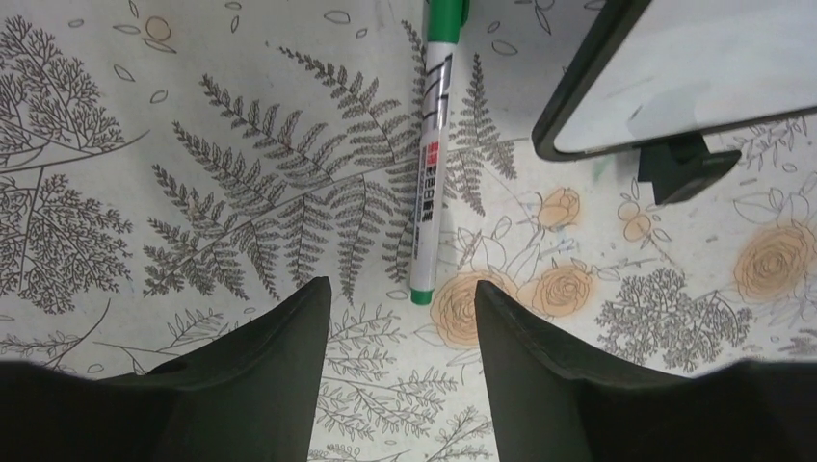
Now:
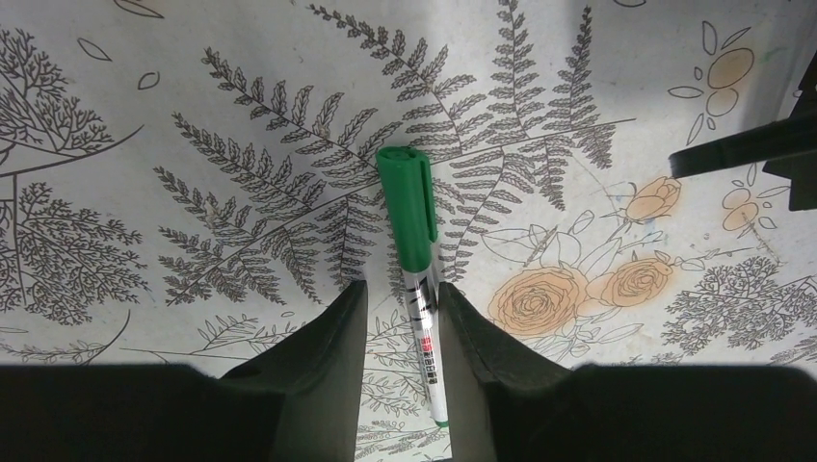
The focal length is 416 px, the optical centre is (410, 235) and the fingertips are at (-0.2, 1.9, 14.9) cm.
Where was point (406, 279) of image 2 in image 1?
[355, 278]
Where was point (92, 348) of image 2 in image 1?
[67, 341]
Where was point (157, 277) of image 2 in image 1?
[139, 267]
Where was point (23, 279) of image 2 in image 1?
[24, 264]
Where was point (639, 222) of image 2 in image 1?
[551, 230]
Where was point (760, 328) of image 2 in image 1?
[690, 347]
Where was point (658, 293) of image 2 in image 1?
[584, 302]
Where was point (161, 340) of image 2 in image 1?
[133, 334]
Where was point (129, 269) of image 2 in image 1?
[116, 258]
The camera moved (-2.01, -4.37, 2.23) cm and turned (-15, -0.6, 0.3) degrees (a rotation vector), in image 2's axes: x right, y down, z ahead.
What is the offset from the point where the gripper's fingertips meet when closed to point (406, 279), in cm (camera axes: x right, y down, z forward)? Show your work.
In image 1: (355, 278)
Lens distortion: small
Without the rotation = (355, 278) rotated by (15, 0.6, -0.3) degrees = (359, 169)
Disparity in y = 169 − 279 = -110 px
Pixels from centre = 169 − 235 = -66 px
Depth = (focal length × move down − pixels from centre × move ahead) / disparity = (416 × (-4.37) − (-66) × 2.23) / (-110) = (-1817.92 − (-147.18)) / (-110) = -1670.74 / (-110) = 15.2 cm
Right of the camera = (x − centre x) × depth / focal length = (406 − 410) × 15.2 / 416 = -0.1 cm
Down from the camera = (y − centre y) × depth / focal length = (279 − 235) × 15.2 / 416 = 1.6 cm
Offset = (right, down, depth) − fingertips = (-0.1, 1.6, 15.2) − (-0.2, 1.9, 14.9) = (0.1, -0.3, 0.3) cm
Would closing now pinch that exact spot? yes
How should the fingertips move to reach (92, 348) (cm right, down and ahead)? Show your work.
In image 1: (67, 341)
Lens distortion: small
Without the rotation = (67, 341) rotated by (15, 0.6, -0.3) degrees = (85, 231)
Disparity in y = 231 − 348 = -117 px
Pixels from centre = 231 − 235 = -4 px
Depth = (focal length × move down − pixels from centre × move ahead) / disparity = (416 × (-4.37) − (-4) × 2.23) / (-117) = (-1817.92 − (-8.92)) / (-117) = -1809 / (-117) = 15.5 cm
Right of the camera ≈ -12.1 cm
Down from the camera ≈ 4.3 cm
Offset = (right, down, depth) − fingertips = (-12.1, 4.3, 15.5) − (-0.2, 1.9, 14.9) = (-11.9, 2.4, 0.6) cm
Would closing now pinch that exact spot? no
